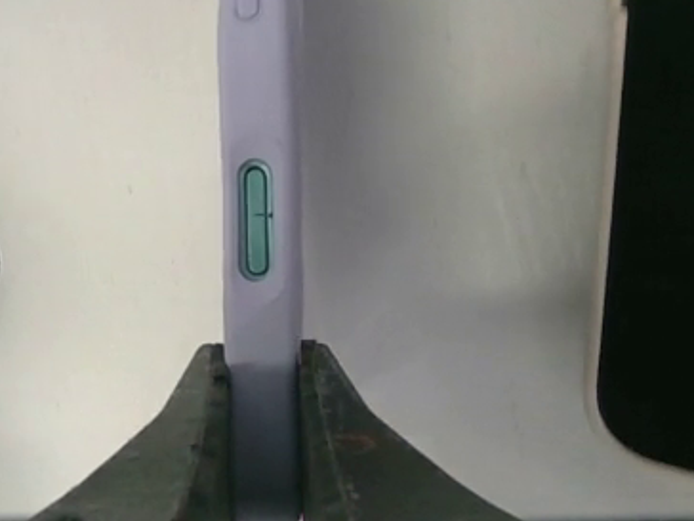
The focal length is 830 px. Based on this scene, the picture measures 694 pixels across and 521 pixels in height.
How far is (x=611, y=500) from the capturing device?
16.8 cm

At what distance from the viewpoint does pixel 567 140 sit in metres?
0.167

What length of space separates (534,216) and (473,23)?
43 mm

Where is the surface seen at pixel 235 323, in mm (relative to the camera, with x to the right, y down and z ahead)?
(-17, 9, 123)

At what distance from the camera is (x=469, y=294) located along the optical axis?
7.21 inches

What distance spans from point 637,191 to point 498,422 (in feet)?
0.196

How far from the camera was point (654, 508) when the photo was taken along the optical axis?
0.162 m

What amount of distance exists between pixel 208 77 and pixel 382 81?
58mm

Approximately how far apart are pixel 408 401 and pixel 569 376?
0.132ft

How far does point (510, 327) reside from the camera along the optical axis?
0.584ft

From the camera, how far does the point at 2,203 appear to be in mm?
297

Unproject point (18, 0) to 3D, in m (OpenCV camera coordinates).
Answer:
(-0.116, -0.092, 0.281)

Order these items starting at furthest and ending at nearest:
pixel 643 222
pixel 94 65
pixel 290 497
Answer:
1. pixel 94 65
2. pixel 643 222
3. pixel 290 497

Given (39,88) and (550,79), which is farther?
(39,88)

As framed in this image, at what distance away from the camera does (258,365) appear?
123 mm

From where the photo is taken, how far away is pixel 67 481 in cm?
28.6

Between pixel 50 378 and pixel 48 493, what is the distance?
0.044m

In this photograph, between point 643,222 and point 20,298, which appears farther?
point 20,298

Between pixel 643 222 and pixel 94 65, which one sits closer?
pixel 643 222

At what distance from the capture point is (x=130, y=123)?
24.8 centimetres

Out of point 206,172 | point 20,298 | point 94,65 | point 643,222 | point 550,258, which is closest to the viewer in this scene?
point 643,222

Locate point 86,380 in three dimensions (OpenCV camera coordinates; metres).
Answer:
(-0.088, 0.041, 0.273)
